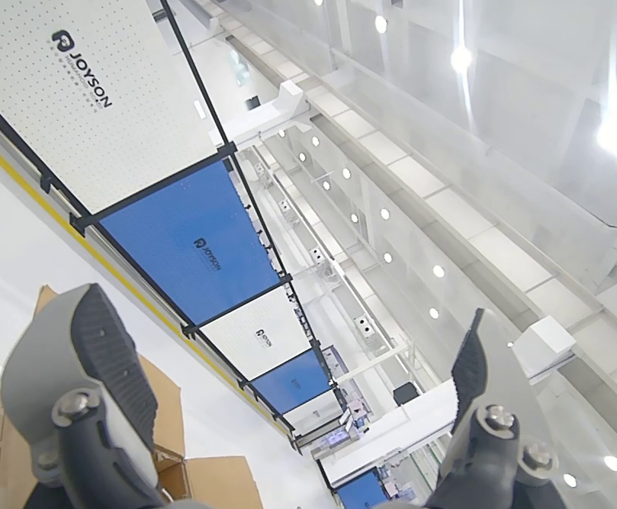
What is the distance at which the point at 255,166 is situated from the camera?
899.4cm

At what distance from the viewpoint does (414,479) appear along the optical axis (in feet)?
22.411

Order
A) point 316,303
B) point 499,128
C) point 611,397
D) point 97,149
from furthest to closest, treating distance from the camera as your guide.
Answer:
1. point 316,303
2. point 499,128
3. point 611,397
4. point 97,149

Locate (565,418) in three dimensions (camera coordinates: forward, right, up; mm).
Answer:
(5675, 4189, -2658)

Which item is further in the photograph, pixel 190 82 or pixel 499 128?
pixel 499 128

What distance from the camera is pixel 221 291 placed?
127.33 inches

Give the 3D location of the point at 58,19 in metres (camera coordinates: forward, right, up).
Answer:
(1.725, -1.191, 1.121)

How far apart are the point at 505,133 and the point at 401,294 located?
13.533 feet

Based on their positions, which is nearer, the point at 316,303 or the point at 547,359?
the point at 547,359

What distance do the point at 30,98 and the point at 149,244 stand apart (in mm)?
1121

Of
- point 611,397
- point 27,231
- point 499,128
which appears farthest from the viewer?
point 499,128

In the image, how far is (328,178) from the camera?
9.317m

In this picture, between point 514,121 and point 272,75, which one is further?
point 272,75

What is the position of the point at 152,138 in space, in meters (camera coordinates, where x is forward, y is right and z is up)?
(2.205, -0.937, 0.696)

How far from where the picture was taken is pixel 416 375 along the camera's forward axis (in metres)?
7.753

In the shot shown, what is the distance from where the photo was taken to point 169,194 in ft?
8.125

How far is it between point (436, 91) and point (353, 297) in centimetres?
436.8

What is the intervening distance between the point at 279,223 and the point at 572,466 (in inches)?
285.01

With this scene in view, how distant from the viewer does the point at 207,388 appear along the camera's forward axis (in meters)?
3.142

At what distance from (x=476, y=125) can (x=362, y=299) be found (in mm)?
4259

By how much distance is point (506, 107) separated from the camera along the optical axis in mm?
5445

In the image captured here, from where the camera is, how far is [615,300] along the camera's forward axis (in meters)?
4.742

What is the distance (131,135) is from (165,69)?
424 millimetres
